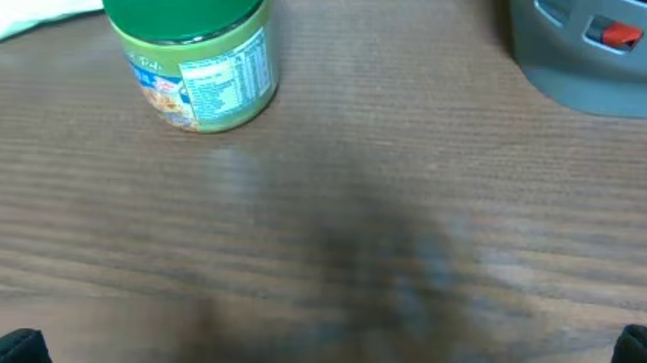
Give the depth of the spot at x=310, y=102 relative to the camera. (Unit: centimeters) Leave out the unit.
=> 24.3
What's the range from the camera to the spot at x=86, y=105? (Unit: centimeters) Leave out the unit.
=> 24.2
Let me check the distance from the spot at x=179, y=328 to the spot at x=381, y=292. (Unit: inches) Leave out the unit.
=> 3.1
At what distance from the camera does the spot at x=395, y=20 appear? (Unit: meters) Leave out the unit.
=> 0.273
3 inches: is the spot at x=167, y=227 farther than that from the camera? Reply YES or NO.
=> YES
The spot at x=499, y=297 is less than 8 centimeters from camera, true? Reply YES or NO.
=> NO
